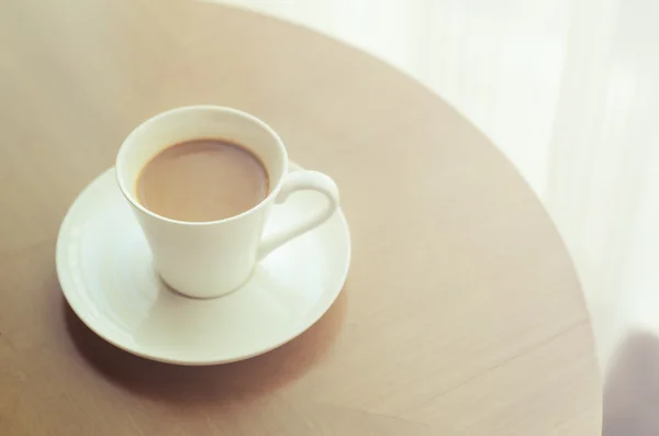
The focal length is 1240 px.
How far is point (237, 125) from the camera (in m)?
0.631
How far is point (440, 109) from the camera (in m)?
0.718
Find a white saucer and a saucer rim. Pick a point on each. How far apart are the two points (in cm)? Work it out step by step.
White saucer: pixel (179, 319), depth ≈ 60.8 cm
Saucer rim: pixel (174, 360), depth ≈ 58.6 cm
Offset across the image ≈ 1.8 cm
Depth offset = 60.8 − 58.6 = 2.2 cm
Straight-line distance = √(offset across the image² + depth offset²) = √(1.8² + 2.2²) = 2.8 cm
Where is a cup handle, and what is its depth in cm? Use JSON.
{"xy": [309, 221], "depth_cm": 61.6}
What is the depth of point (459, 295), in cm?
63.0
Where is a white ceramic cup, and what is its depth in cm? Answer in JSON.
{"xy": [226, 237], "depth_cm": 58.4}
